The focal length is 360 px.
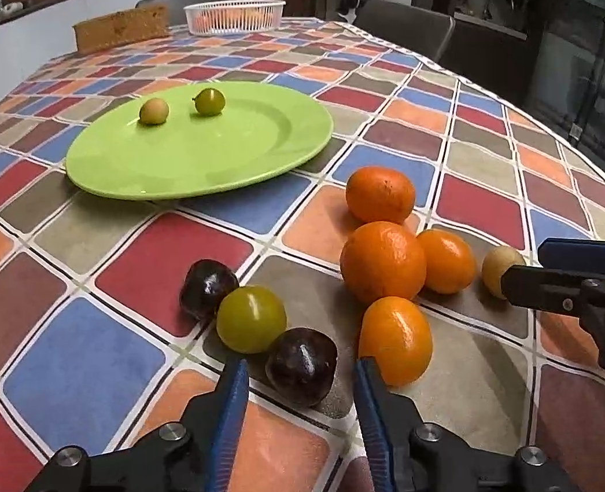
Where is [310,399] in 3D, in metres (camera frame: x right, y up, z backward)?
(0.003, -0.055, -0.120)

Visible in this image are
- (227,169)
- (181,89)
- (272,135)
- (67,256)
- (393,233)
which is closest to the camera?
(393,233)

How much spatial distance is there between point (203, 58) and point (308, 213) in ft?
1.541

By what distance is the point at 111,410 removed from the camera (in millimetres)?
118

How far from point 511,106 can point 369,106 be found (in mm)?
266

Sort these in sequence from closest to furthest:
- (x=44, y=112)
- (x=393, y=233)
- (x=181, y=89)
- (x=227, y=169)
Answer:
(x=393, y=233) → (x=227, y=169) → (x=181, y=89) → (x=44, y=112)

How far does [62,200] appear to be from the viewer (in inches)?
8.77

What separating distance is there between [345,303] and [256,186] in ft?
0.352

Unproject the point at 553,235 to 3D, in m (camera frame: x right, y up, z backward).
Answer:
(0.190, 0.012, -0.222)

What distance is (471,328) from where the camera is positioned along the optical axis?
0.158 meters

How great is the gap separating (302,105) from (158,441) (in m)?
0.296

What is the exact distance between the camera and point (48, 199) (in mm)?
224

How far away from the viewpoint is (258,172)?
21.4 cm

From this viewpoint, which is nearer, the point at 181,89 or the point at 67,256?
the point at 67,256

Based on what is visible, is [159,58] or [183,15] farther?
[183,15]

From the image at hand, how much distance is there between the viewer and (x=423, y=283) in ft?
0.501

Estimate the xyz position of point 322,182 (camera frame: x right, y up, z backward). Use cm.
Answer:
(1.4, 4.4, -24.3)

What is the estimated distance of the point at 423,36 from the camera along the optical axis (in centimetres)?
64.4

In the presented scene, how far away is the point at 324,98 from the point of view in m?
0.378

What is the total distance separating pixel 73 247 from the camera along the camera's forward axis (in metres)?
0.186

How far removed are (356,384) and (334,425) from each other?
33mm

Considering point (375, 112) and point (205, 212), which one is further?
point (375, 112)

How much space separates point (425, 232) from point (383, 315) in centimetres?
6.2
